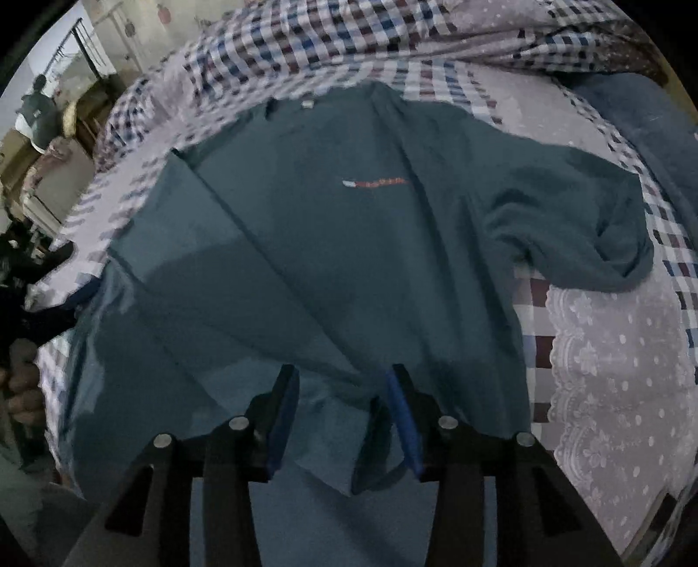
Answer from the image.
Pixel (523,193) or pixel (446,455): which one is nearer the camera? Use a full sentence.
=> Of pixel (523,193) and pixel (446,455), the camera is closer to pixel (446,455).
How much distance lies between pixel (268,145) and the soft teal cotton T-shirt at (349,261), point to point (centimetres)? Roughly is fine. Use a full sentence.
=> The distance from pixel (268,145) to the soft teal cotton T-shirt at (349,261) is 22 cm.
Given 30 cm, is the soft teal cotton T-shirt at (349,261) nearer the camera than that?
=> Yep
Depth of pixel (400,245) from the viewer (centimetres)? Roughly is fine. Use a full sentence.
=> From the viewpoint of this photo, pixel (400,245) is 19 cm away.
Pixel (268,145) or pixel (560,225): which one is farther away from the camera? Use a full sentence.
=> Of pixel (268,145) and pixel (560,225), the one farther from the camera is pixel (268,145).
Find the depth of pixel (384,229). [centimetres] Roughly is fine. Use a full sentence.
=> From where the picture was taken, pixel (384,229) is about 20 cm away.
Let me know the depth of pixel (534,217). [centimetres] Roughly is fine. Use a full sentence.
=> Measured from the camera, pixel (534,217) is 17 cm away.
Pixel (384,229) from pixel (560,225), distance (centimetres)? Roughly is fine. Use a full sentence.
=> The actual distance between pixel (384,229) and pixel (560,225) is close to 15 cm.
